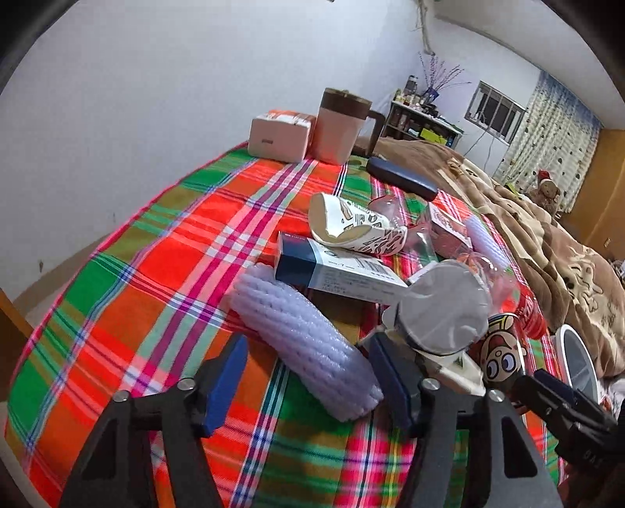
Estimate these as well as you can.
3D dist pixel 173,138 to pixel 382,80 = 1.714 metres
pixel 306,86 z-depth = 0.997 metres
pixel 146,288 depth from viewpoint = 0.147 metres
pixel 382,80 observed depth = 1.430 metres
